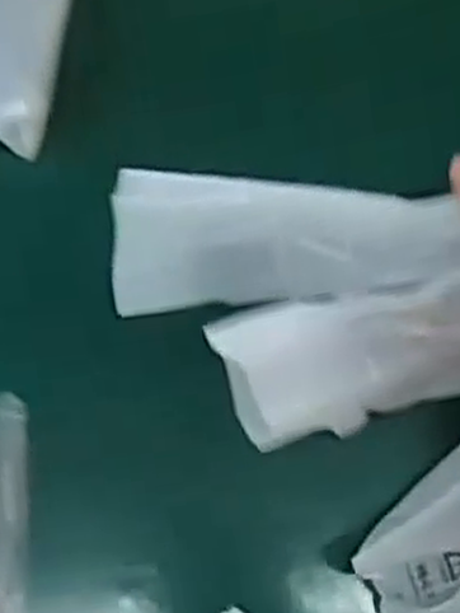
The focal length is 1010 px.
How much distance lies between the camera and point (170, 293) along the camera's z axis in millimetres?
376

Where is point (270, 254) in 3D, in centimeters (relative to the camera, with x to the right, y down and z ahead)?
(1.4, -1.7, 36.9)

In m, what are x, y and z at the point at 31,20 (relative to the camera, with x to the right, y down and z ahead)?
(-0.074, -0.104, 0.397)

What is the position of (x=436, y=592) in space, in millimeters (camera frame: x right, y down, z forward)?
(73, 101, 350)

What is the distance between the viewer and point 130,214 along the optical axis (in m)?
0.370

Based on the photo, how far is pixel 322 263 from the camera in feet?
1.199

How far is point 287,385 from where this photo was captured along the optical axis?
31.7cm

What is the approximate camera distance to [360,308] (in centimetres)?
33.1

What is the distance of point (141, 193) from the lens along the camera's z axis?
37.3cm

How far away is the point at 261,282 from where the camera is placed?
0.372 metres

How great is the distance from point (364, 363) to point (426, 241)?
0.059 m

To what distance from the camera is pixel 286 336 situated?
32.6 cm

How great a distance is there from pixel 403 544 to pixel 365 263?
0.323ft

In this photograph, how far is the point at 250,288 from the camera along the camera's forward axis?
373mm
